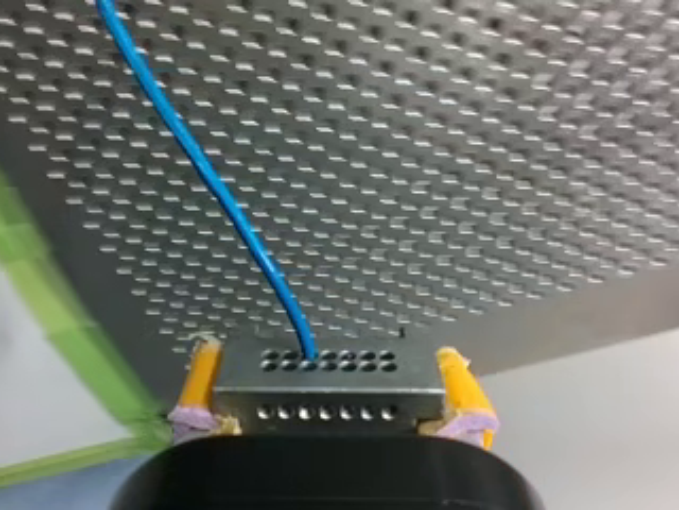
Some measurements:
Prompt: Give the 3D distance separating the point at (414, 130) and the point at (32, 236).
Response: The vector from the point at (414, 130) to the point at (32, 236) has a length of 26.2cm.

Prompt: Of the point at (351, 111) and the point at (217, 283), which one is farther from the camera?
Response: Of the point at (217, 283) and the point at (351, 111), the more remote from the camera is the point at (217, 283).

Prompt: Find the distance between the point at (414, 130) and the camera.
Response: The point at (414, 130) is at a depth of 38.0cm.

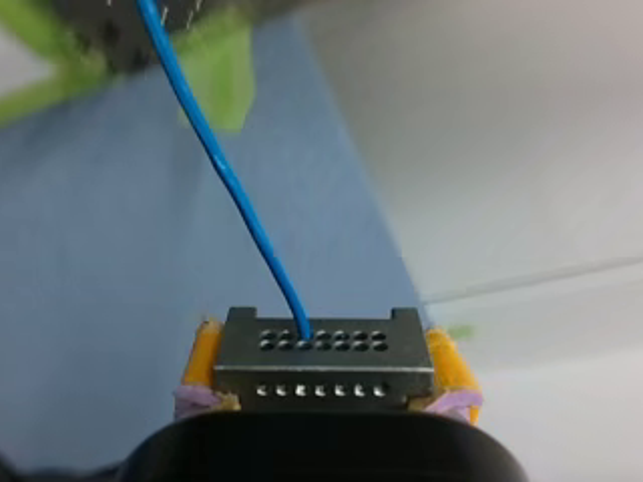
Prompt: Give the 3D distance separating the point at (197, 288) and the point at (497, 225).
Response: The vector from the point at (197, 288) to the point at (497, 225) has a length of 37.6cm.

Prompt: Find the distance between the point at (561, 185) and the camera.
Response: The point at (561, 185) is at a depth of 71.7cm.

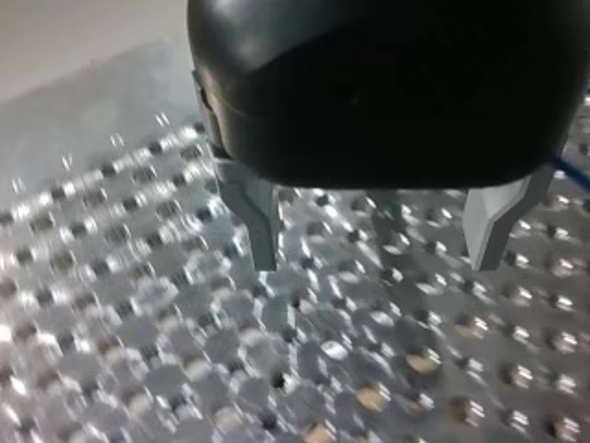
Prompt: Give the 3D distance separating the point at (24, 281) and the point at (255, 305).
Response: The vector from the point at (24, 281) to the point at (255, 305) has a length of 8.0cm.

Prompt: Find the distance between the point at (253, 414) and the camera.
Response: The point at (253, 414) is at a depth of 17.0cm.

